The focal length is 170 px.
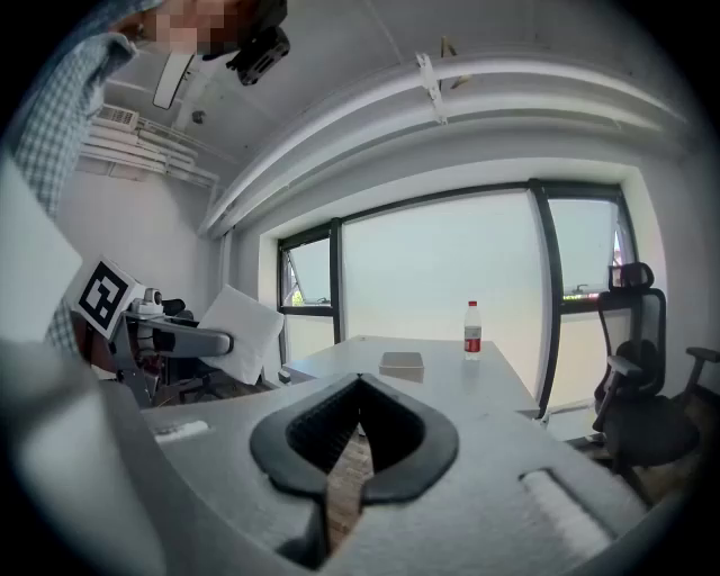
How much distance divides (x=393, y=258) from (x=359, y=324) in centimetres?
65.5

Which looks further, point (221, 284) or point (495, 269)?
point (221, 284)

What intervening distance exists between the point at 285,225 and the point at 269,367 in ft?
5.316

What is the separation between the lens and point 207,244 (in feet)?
6.357

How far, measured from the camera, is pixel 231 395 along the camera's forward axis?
1.341m

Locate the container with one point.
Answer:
(402, 363)

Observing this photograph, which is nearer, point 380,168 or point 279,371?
point 380,168

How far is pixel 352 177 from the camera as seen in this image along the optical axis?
115.5cm

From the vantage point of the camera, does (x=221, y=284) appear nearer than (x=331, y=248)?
No

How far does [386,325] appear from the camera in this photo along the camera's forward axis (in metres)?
1.386

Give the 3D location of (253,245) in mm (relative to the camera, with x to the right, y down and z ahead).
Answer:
(-1321, -514, 1833)

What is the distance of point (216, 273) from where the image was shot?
206.7 centimetres

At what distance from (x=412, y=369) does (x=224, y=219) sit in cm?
243.6

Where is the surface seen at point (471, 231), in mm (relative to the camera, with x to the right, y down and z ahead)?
(800, -415, 1079)

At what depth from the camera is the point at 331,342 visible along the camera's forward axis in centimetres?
162.1

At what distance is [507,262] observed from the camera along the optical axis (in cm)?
95.7

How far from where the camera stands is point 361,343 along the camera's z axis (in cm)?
89.4

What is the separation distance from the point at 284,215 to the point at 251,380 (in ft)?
5.708
